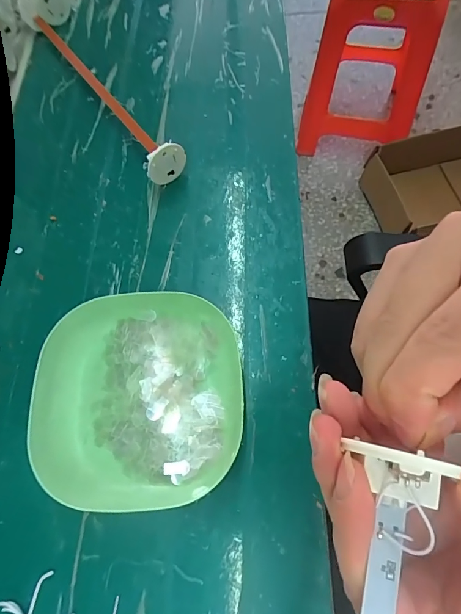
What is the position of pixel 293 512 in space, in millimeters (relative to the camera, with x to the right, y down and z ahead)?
(42, 136, 241)

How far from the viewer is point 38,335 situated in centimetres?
29.5

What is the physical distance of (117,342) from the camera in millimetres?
286

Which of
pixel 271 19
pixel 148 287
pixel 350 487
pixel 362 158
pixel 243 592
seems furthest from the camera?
pixel 362 158

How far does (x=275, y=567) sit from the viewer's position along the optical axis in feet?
0.757

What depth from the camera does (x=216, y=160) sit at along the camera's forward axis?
351mm

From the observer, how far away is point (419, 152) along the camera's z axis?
1.094m

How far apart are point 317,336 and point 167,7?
446mm

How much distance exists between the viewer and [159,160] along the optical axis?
317 mm

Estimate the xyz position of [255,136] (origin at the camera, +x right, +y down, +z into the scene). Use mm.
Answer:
(24, -168, 358)

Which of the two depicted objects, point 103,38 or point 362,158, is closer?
point 103,38

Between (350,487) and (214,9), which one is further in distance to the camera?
(214,9)

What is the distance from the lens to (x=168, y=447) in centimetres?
25.2

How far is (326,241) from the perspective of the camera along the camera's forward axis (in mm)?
1121

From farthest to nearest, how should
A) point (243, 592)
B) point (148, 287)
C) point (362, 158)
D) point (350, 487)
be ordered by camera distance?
point (362, 158) > point (148, 287) > point (243, 592) > point (350, 487)

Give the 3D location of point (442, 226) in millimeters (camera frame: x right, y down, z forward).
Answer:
(82, -31, 141)

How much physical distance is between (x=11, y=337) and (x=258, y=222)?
0.745 ft

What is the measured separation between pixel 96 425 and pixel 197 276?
138mm

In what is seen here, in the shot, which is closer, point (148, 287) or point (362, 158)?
point (148, 287)

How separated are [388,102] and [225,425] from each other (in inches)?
54.14

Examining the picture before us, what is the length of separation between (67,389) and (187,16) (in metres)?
0.429

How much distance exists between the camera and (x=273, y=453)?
0.254 meters

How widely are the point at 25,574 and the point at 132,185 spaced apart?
0.309 metres
